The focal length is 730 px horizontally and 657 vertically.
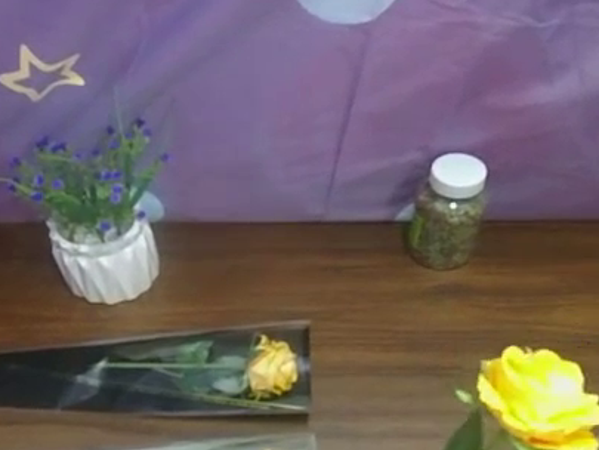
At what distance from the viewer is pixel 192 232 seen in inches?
29.41

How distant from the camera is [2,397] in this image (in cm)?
58.7

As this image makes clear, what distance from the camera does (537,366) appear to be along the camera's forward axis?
0.959ft

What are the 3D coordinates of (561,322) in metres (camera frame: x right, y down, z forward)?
(0.235, 0.097, 0.651)

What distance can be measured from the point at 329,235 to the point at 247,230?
8.4 centimetres

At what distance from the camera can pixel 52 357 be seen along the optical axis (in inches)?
24.09

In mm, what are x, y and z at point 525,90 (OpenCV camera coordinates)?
(174, -113, 588)

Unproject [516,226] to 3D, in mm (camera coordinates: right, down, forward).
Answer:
(215, 3, 733)

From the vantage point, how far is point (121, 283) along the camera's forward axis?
0.649 m

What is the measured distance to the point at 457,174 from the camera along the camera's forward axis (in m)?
0.642

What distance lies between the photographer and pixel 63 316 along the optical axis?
0.659 meters

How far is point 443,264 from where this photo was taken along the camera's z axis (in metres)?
0.689

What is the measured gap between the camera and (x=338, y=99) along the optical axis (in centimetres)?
59.6
